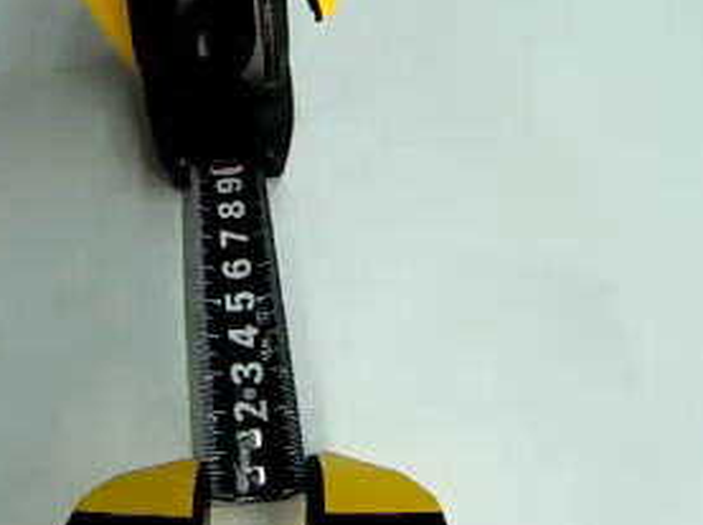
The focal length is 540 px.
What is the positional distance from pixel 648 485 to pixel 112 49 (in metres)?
0.251

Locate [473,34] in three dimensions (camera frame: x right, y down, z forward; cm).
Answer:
(5.5, -9.6, 21.2)

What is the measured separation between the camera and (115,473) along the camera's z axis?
0.123 meters

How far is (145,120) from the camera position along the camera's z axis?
17.8 centimetres

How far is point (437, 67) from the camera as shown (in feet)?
0.657

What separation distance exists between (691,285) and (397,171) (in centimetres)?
11.5

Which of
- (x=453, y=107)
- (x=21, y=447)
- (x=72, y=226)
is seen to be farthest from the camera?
(x=453, y=107)

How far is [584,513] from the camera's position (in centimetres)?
12.8

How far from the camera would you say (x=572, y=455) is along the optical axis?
136 mm

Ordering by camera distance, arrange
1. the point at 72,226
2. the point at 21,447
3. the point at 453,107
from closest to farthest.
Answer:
1. the point at 21,447
2. the point at 72,226
3. the point at 453,107

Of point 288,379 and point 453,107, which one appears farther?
point 453,107

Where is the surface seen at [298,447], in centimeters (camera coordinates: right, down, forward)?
(-1.1, 4.5, 12.3)

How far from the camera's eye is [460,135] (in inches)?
7.25

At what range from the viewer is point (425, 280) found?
15.8 centimetres

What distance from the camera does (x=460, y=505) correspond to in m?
0.128

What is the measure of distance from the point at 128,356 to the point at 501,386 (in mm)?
103

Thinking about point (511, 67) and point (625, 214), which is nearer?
point (625, 214)

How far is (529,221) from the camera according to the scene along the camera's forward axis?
6.69 inches

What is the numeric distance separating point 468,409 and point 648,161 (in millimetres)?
125

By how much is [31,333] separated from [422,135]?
0.143 m

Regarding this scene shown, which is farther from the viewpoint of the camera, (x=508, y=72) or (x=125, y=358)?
(x=508, y=72)

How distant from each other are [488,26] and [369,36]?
0.056 meters

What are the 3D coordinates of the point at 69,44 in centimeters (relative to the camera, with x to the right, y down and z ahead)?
(-12.1, -9.3, 19.5)
